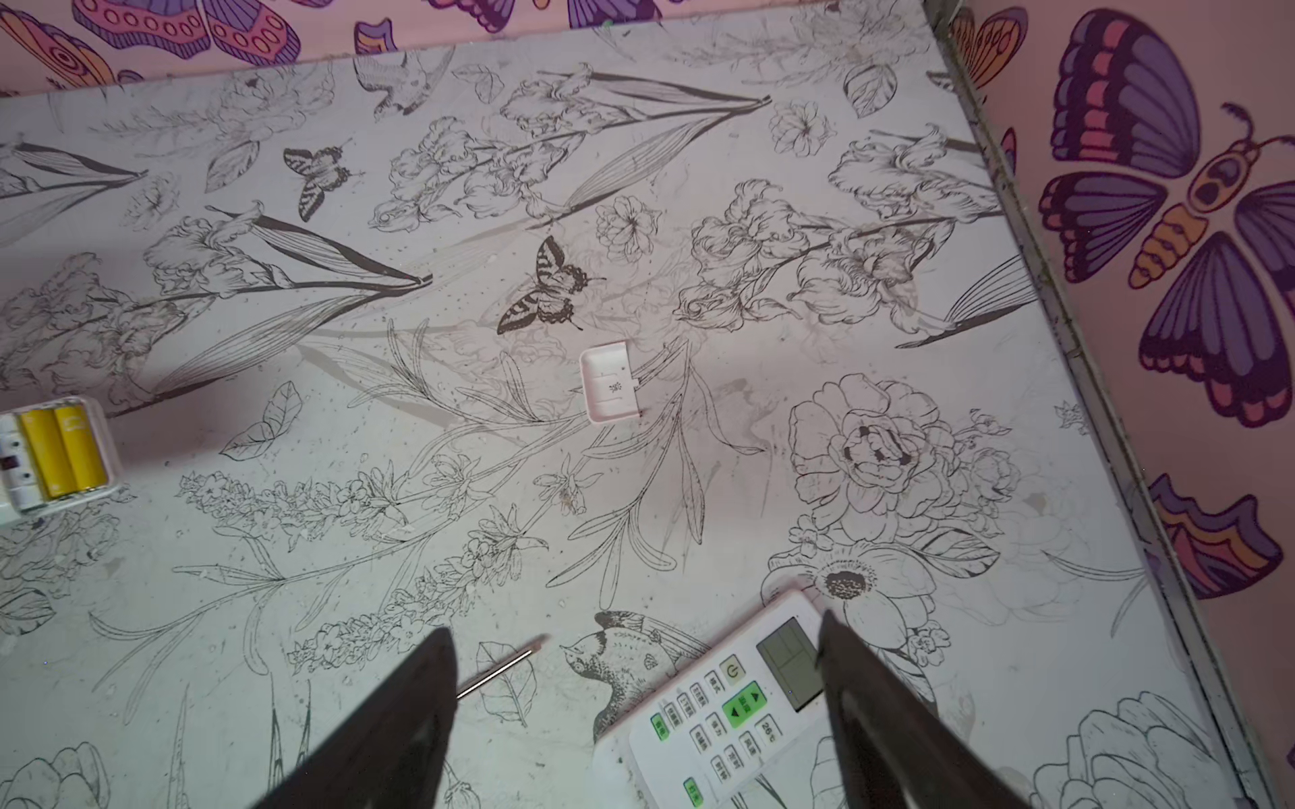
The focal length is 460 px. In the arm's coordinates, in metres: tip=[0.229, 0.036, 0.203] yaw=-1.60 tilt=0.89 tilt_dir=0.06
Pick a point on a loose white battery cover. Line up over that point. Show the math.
Loose white battery cover: at (611, 381)
Going straight down, the gripper lands at: (669, 625)
Offset right in the image ≈ -0.035 m
Offset up in the image ≈ 0.148 m
Image right, in the arm's axes = (cos(yaw), sin(yaw)) = (cos(-1.60), sin(-1.60)) = (-0.029, -1.000)
Image up, in the arm's axes = (-sin(yaw), cos(yaw)) = (1.000, -0.029)
Move = offset right × image right + offset up × image up = -0.035 × (-0.029, -1.000) + 0.148 × (1.000, -0.029) = (0.149, 0.031) m
Goal = tip + move = (0.229, 0.036) + (0.149, 0.031) = (0.378, 0.067) m
Distance to move = √(0.149² + 0.031²) = 0.152 m
Lined up before moving (within 0.02 m)? 0.152 ≥ 0.02, so no
